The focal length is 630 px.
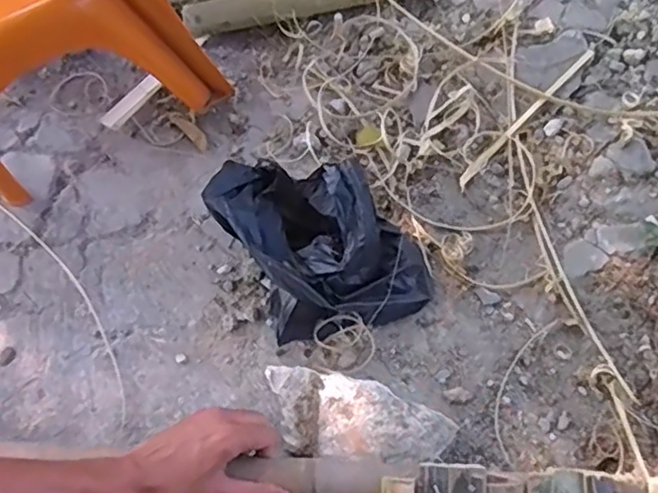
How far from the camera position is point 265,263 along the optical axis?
0.618 meters

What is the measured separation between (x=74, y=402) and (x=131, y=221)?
8.43 inches

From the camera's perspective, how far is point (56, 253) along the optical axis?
29.12 inches

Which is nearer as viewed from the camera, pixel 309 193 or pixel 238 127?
pixel 309 193

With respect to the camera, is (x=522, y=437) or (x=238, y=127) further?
(x=238, y=127)

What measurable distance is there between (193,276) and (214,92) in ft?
0.770

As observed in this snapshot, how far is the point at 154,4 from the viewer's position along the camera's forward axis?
0.638 m

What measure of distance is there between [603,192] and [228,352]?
44.8 centimetres

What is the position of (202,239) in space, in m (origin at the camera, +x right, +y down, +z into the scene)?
(-0.147, -0.008, 0.730)

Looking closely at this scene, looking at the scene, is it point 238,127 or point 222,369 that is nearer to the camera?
point 222,369

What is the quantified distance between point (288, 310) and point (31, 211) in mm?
347

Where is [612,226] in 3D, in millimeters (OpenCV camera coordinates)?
(306, -22, 675)

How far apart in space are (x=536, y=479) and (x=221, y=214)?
15.13 inches

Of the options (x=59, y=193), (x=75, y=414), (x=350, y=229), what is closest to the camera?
(x=350, y=229)

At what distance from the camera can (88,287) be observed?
0.723 metres

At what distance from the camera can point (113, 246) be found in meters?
0.741

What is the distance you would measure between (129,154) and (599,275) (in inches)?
22.55

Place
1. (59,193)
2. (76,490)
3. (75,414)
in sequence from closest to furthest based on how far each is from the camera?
1. (76,490)
2. (75,414)
3. (59,193)

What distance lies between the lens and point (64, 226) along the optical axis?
0.748 m

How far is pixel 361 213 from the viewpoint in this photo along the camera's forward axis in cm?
60.9

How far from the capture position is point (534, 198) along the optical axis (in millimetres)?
697

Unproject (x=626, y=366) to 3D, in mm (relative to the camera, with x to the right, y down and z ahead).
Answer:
(311, 126, 653)

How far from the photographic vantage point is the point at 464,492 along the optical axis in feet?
1.831
